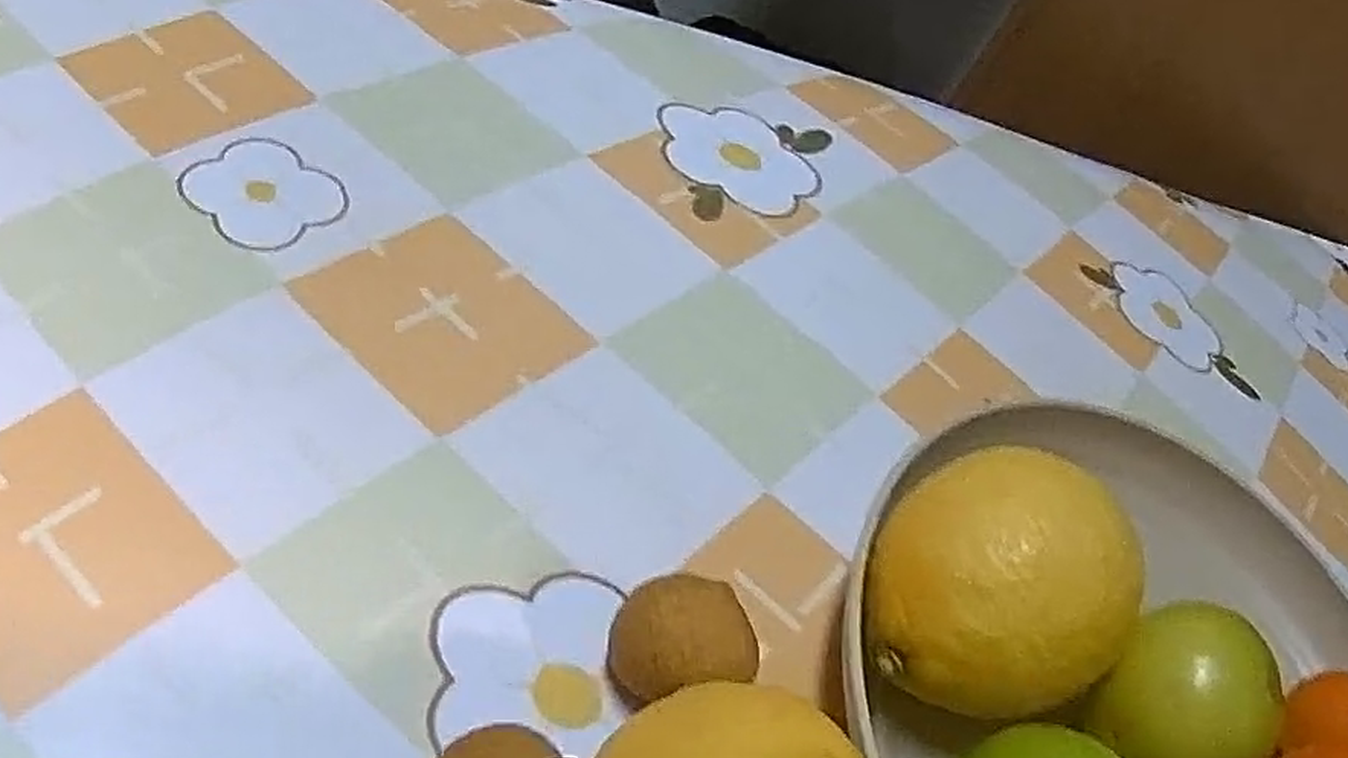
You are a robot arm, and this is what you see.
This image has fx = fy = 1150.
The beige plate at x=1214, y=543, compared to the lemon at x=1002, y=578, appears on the right side in the image.
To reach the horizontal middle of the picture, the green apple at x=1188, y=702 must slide left.
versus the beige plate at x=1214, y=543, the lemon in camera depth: closer
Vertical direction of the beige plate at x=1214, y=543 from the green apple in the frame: up
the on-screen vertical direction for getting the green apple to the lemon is up
